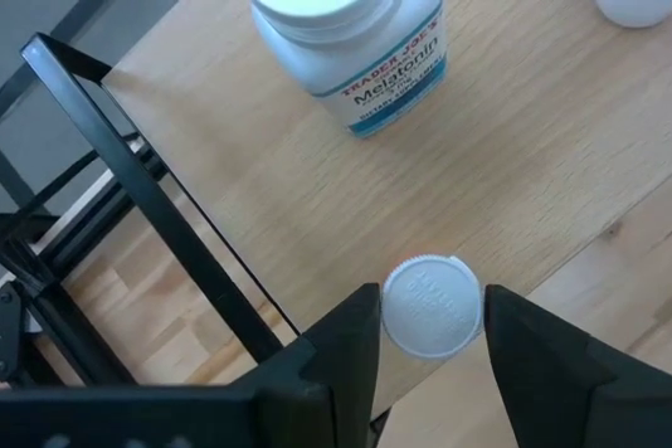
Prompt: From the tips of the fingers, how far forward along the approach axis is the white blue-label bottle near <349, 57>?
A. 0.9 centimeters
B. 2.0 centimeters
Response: B

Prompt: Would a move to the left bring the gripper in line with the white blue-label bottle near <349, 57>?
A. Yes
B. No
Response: A

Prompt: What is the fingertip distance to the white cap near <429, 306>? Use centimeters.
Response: 0.6 centimeters.

